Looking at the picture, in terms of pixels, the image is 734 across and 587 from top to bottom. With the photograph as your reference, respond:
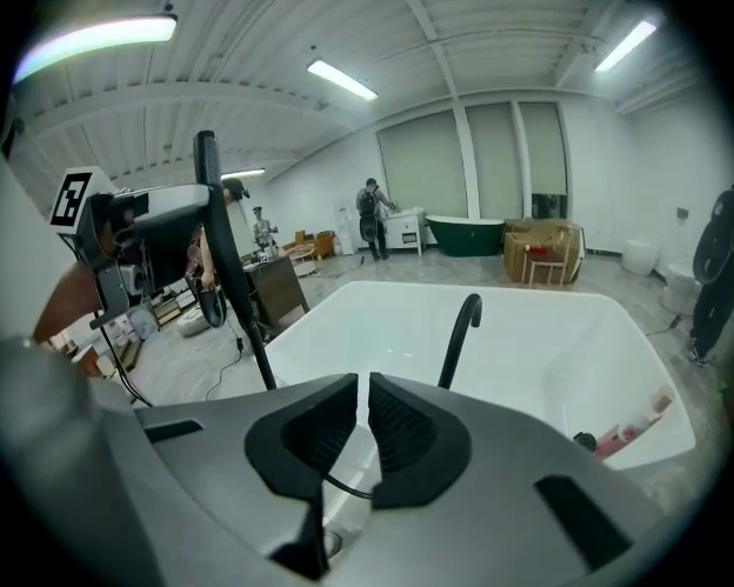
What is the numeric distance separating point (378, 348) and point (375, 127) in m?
4.016

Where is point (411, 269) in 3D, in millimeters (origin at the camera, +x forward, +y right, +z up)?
(2656, 676, 359)

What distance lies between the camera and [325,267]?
12.160 feet

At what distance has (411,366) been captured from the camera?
3.366 ft

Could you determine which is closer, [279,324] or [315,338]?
[315,338]

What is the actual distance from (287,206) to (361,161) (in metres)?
2.841

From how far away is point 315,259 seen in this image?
4.362m

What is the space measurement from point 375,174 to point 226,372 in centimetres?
409.1

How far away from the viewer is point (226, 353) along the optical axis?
63.92 inches

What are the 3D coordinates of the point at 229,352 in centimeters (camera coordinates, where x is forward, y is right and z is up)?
(163.7, -152.4, -66.8)

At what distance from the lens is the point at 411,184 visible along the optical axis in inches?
121.93

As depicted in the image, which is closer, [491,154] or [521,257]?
[521,257]

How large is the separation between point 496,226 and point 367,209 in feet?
7.019

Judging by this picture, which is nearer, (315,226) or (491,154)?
(491,154)

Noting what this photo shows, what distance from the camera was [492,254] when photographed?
2.532 m

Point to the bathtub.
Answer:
(540, 332)

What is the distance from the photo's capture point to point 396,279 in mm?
2463

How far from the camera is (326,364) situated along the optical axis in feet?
2.935
